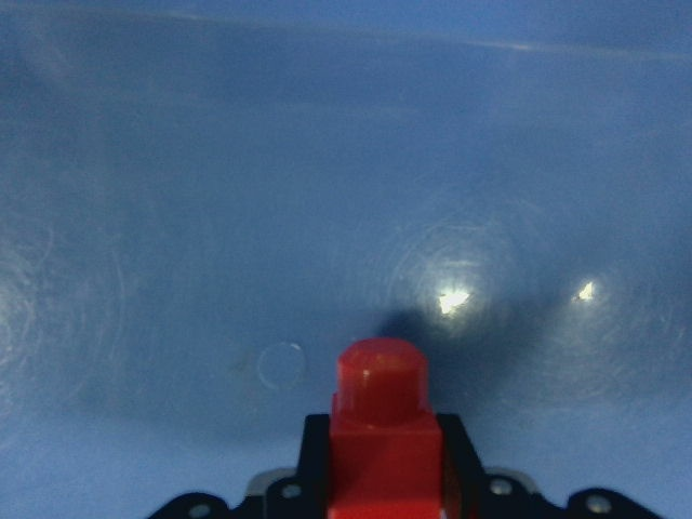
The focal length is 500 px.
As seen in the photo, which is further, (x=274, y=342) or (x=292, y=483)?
(x=274, y=342)

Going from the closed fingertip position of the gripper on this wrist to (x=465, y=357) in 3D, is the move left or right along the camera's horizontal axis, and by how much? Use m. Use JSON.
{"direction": "right", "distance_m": 0.028}

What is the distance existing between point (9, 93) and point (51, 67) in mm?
15

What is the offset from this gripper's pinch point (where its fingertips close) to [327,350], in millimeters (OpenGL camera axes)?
(-20, 28, -7)

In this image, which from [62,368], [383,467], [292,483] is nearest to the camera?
[292,483]

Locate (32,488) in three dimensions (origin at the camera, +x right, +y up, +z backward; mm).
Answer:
(-103, -75, -162)

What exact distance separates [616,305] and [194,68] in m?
0.16

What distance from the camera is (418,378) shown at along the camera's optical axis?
5.71 inches

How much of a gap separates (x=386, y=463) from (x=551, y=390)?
0.246ft

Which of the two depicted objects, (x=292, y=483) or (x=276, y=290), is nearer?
(x=292, y=483)

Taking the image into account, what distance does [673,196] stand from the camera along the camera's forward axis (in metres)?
0.17

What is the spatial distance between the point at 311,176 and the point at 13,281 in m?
0.10

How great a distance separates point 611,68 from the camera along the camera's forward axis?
167 millimetres

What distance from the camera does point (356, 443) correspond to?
13.8 cm

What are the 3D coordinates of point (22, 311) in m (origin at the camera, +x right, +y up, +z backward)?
(-0.102, -0.016, -0.155)

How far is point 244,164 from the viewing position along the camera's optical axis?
15.7 cm

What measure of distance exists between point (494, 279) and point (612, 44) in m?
0.09

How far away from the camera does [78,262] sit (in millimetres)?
155

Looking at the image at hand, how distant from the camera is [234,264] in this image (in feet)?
0.53

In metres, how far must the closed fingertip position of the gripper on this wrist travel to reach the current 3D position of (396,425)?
0.02

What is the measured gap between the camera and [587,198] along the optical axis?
172mm

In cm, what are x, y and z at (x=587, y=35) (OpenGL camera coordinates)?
(7.8, 7.4, -16.4)

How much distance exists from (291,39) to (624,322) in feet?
0.49

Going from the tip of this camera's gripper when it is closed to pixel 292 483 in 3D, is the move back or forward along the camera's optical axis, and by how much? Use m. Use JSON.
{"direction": "back", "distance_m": 0.047}

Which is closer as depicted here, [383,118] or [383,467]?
[383,467]

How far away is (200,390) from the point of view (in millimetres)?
164

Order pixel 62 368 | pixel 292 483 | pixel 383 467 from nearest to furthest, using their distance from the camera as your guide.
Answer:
pixel 292 483 < pixel 383 467 < pixel 62 368
